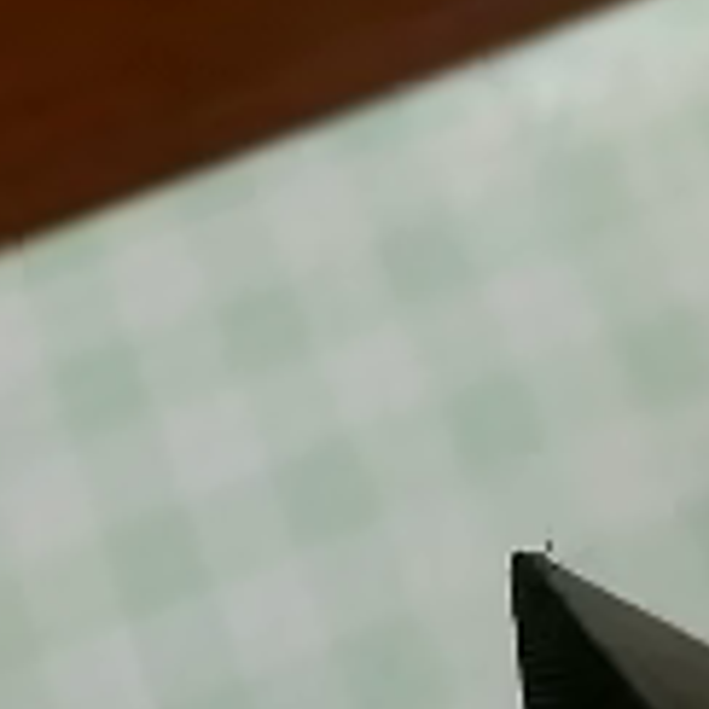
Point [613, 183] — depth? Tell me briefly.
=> 24.2 inches.
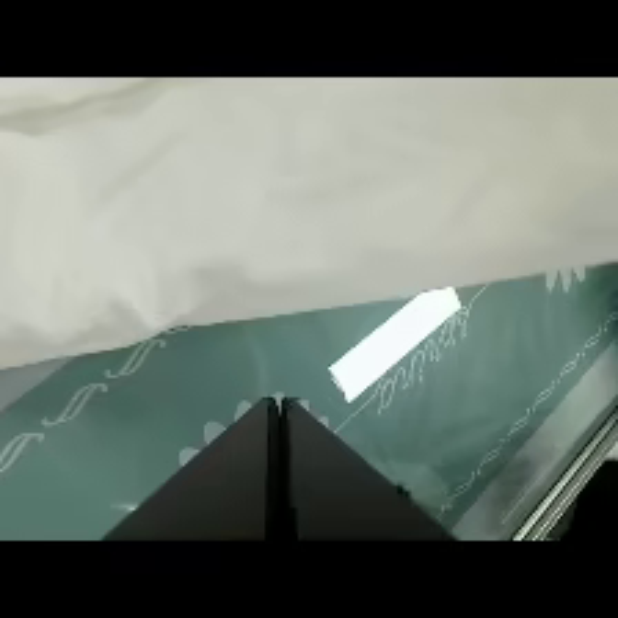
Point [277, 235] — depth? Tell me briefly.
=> 14.0 inches.
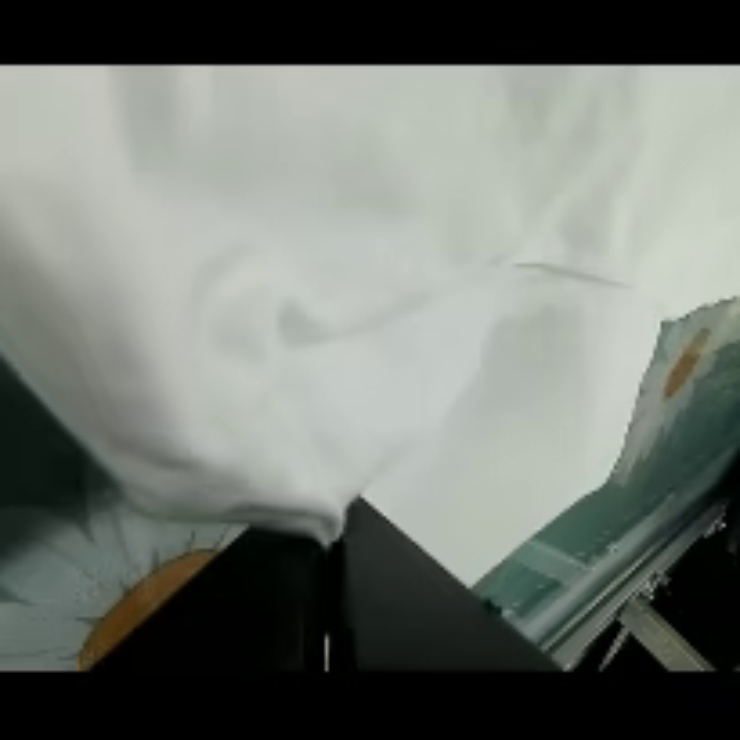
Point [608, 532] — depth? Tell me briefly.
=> 19.2 inches.
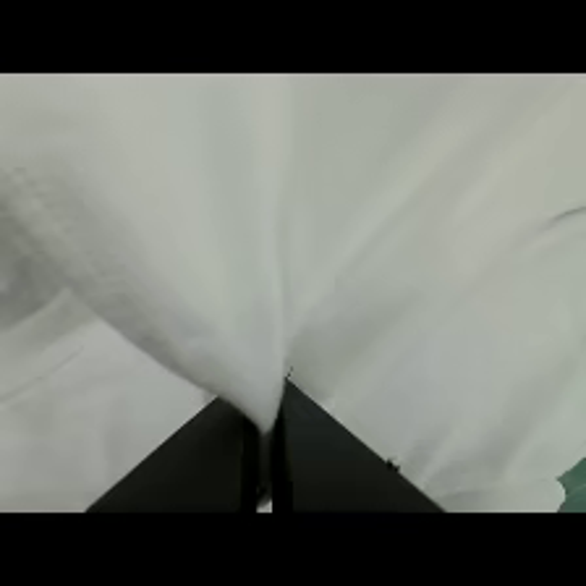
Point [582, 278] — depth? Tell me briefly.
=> 11.9 inches.
